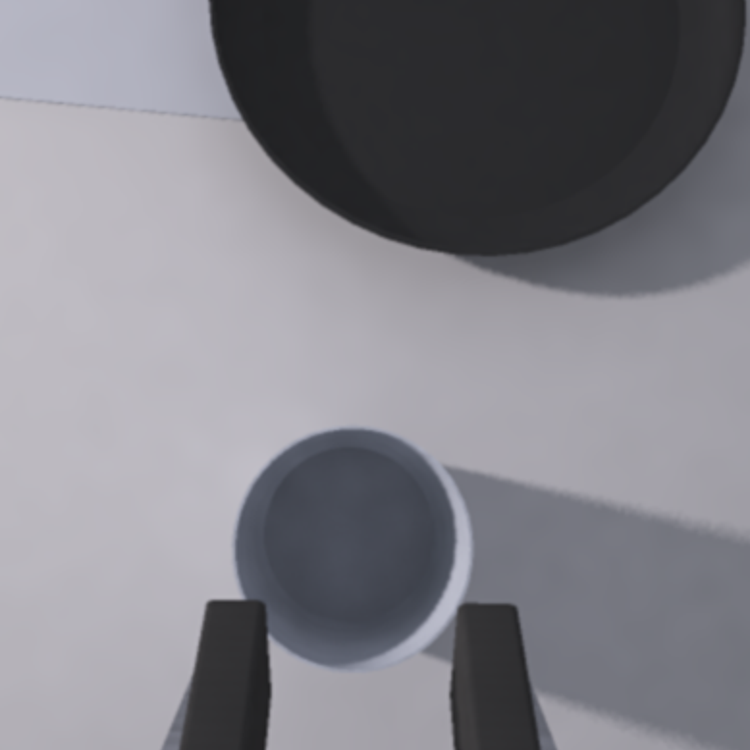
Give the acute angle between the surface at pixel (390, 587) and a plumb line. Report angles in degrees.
90 degrees

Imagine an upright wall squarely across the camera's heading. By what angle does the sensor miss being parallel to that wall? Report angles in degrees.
83 degrees

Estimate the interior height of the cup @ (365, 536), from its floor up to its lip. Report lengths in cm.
8.0 cm

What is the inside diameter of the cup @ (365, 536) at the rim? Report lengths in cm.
7.0 cm

